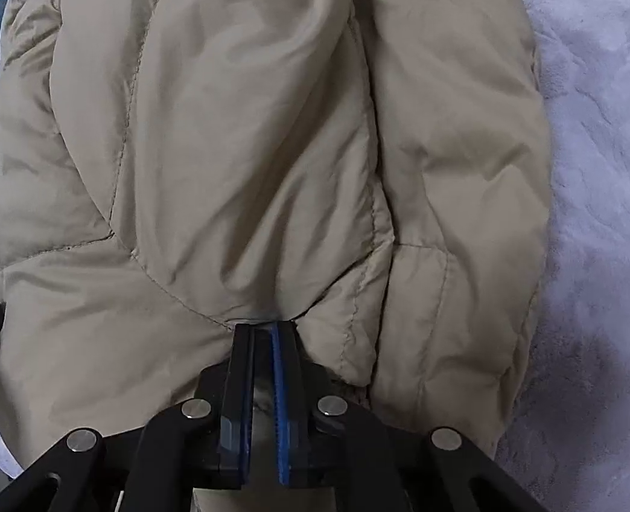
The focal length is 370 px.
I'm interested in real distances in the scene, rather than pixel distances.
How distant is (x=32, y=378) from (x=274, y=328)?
10.6cm

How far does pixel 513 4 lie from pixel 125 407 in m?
0.209

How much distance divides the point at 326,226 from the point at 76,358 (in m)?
0.100

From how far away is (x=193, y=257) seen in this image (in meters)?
0.105

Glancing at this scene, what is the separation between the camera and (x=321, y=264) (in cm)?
11.2

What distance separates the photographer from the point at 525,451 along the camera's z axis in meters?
0.121

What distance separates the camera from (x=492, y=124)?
0.347ft

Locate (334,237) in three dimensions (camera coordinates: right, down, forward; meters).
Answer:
(0.006, -0.005, 0.111)

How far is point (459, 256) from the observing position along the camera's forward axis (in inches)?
4.39

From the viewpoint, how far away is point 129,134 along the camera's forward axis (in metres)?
0.105

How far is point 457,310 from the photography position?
0.110m

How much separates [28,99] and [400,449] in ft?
0.606

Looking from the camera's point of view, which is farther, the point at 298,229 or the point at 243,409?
the point at 298,229

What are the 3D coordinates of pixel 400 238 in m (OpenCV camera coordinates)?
(0.029, -0.006, 0.124)

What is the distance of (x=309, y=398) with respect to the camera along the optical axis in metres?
0.084

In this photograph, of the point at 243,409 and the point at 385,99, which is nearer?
the point at 243,409

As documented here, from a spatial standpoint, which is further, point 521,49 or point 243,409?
point 521,49

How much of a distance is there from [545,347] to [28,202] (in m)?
0.212

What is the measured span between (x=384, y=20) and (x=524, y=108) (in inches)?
2.46

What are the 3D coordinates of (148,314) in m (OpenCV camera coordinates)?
(-0.053, 0.019, 0.109)

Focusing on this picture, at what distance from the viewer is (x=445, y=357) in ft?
0.358
